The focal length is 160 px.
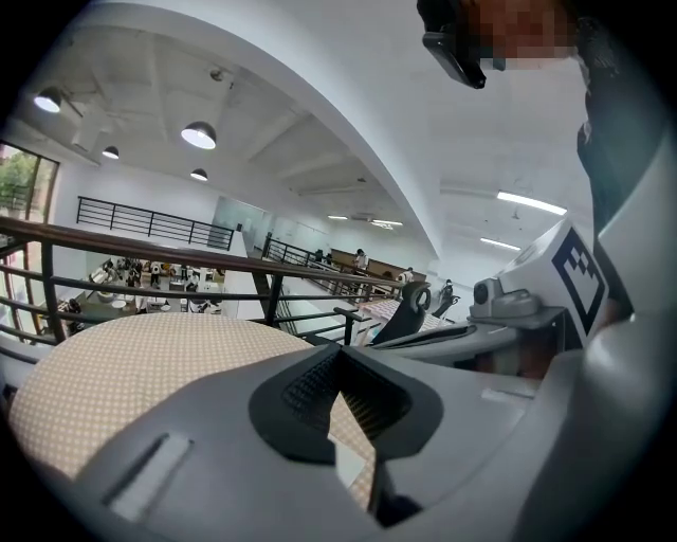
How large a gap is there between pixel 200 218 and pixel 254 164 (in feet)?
9.663

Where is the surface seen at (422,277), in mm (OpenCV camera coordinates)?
(3422, 412, 5952)

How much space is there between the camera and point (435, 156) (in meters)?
2.628

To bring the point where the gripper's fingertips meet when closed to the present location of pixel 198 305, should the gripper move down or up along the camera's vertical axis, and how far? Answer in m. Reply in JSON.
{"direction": "down", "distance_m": 1.278}

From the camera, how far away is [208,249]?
5388 mm

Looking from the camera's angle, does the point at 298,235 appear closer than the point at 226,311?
No

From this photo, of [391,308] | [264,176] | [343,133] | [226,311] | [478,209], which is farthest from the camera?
[264,176]

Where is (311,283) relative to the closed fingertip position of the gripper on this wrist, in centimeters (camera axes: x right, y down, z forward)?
(-83.5, 43.9, 487.4)

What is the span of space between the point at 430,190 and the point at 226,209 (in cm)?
731.2

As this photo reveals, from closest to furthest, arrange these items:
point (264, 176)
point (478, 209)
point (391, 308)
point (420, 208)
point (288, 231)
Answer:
point (391, 308) < point (420, 208) < point (478, 209) < point (264, 176) < point (288, 231)

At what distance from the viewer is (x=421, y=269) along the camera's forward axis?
19.759 ft

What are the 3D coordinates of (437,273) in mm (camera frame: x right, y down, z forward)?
(3945, 237, 5688)

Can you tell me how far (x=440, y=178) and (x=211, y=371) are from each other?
4.774 meters

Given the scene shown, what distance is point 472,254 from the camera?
16.399 feet

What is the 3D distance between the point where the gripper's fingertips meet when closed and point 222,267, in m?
0.894

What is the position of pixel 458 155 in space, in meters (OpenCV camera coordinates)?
(2.407, -2.245, 2.308)

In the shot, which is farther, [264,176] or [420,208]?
[264,176]

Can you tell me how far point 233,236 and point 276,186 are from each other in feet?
9.382

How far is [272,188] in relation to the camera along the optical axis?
626.0cm

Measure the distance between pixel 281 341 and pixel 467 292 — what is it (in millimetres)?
6676

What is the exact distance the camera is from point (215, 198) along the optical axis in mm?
5017

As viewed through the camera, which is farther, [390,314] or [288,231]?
[288,231]

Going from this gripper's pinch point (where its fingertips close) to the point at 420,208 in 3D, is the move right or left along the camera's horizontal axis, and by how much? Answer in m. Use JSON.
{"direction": "right", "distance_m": 1.495}

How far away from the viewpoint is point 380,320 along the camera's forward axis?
1.380 meters

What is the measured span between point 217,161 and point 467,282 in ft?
33.515

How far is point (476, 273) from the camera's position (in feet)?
15.920

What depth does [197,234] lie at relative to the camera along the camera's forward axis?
4932 mm
